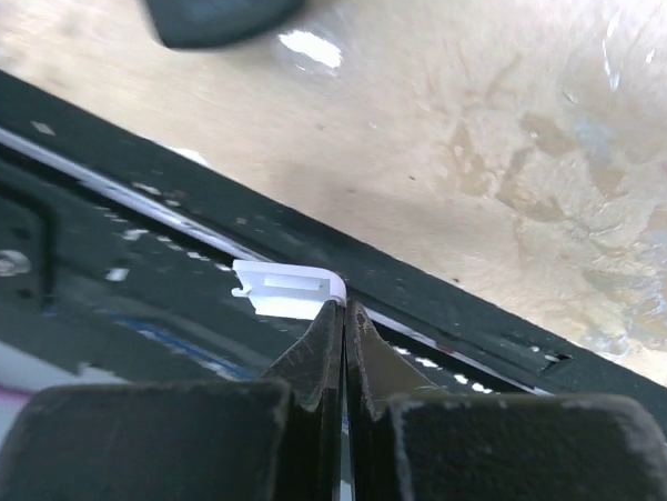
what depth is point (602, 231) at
Point (602, 231) sits about 14.7 centimeters away.
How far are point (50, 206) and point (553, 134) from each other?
The distance is about 20.8 centimeters.
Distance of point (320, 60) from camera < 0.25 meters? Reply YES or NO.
YES
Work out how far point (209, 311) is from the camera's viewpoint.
The camera is 21.2 centimeters from point (209, 311).
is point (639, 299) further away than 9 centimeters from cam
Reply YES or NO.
YES
